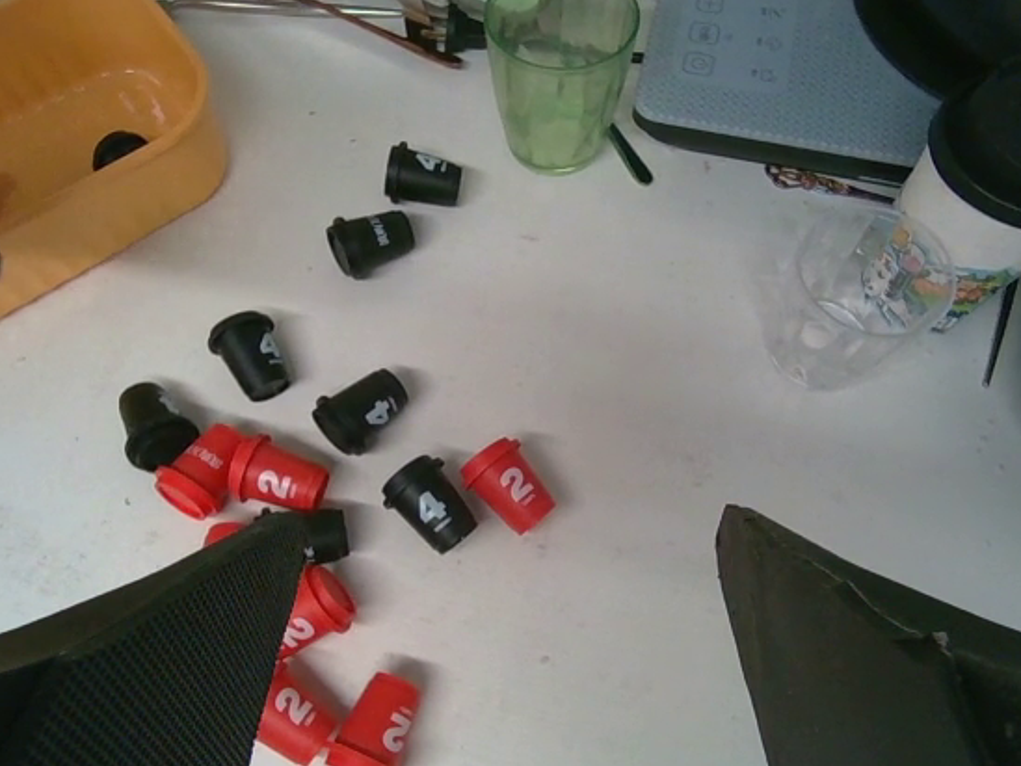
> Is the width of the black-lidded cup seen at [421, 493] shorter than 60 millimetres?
Yep
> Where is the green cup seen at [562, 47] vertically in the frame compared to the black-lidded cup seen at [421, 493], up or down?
Up
